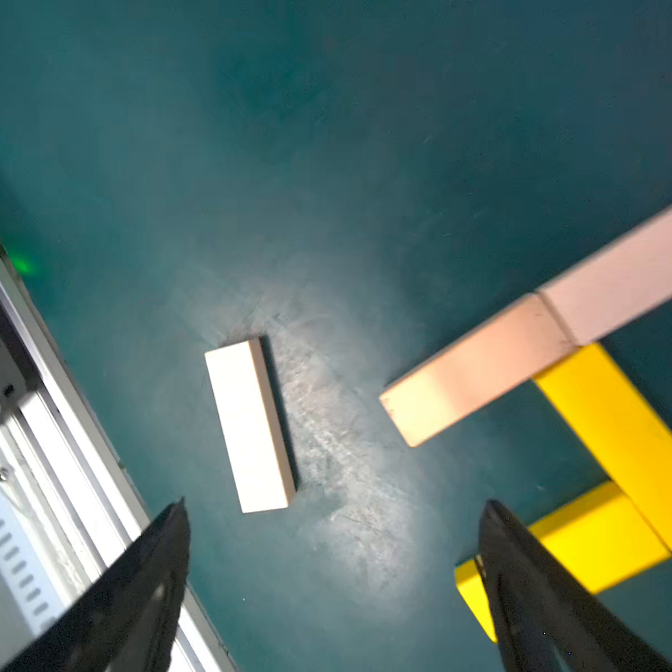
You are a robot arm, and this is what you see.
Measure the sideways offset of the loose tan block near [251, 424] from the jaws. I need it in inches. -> 1.7 inches to the left to line up with the loose tan block near [251, 424].
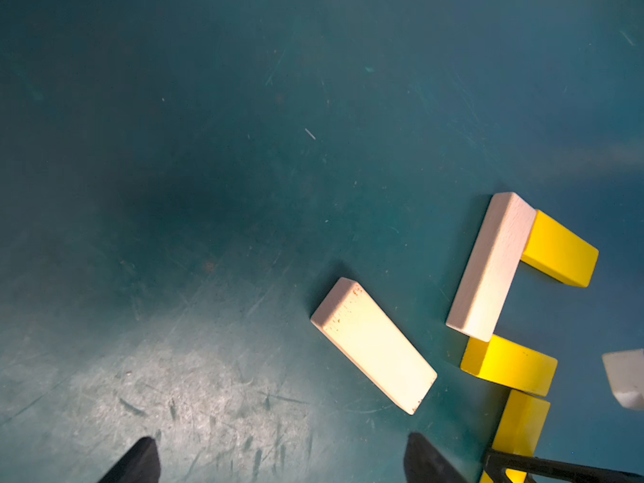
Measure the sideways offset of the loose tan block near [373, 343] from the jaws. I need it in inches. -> 1.9 inches to the right to line up with the loose tan block near [373, 343].
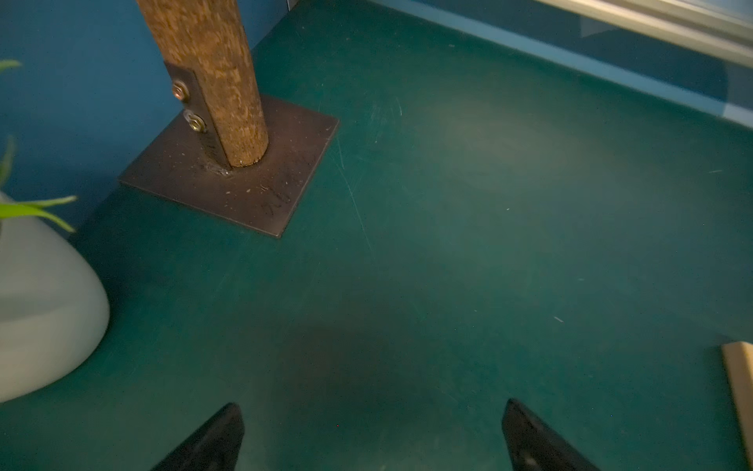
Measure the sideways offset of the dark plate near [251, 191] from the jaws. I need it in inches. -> 4.0 inches to the left to line up with the dark plate near [251, 191].
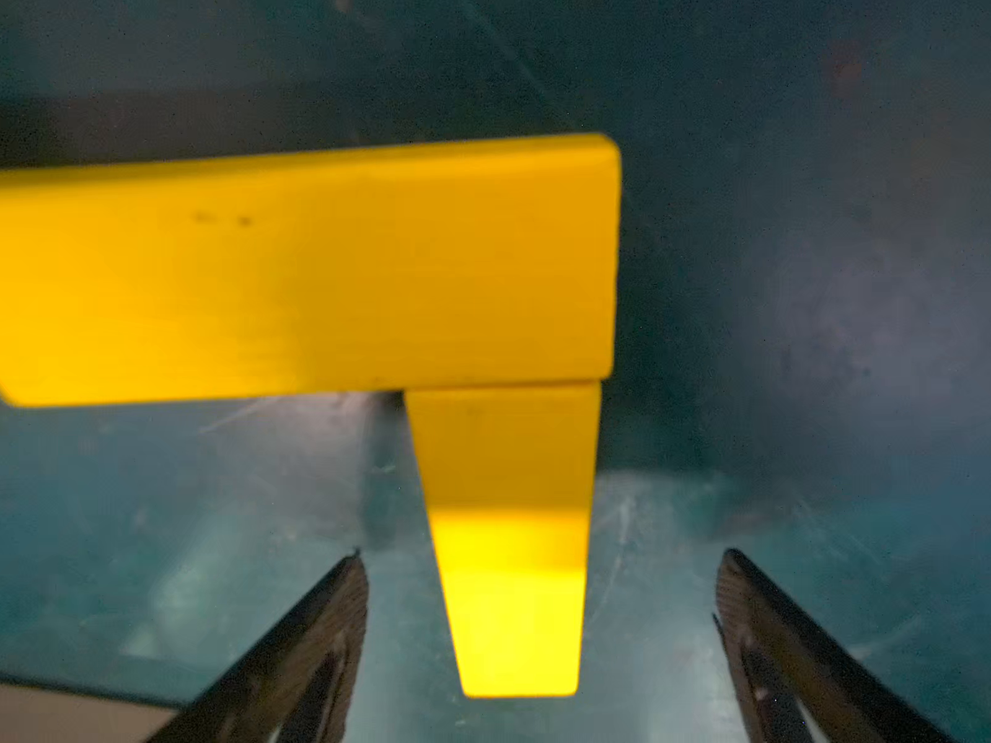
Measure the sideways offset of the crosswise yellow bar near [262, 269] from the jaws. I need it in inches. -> 1.3 inches to the left to line up with the crosswise yellow bar near [262, 269].
